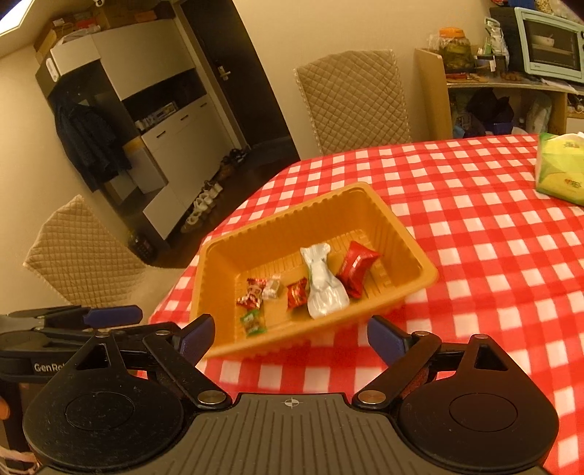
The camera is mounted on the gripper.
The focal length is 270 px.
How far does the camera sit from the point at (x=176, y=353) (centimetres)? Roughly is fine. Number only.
8
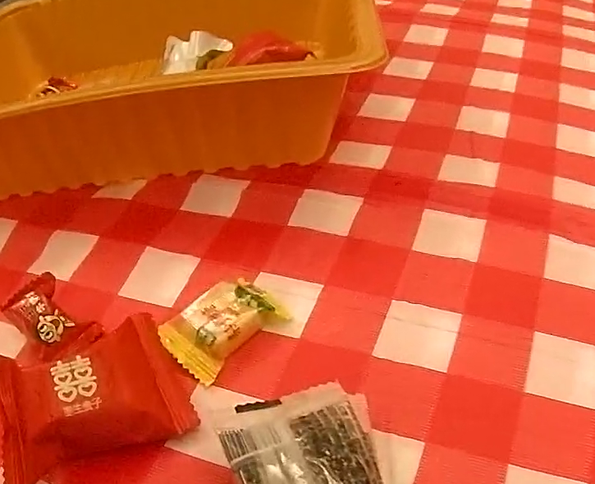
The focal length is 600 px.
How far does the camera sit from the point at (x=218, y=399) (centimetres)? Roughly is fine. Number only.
21
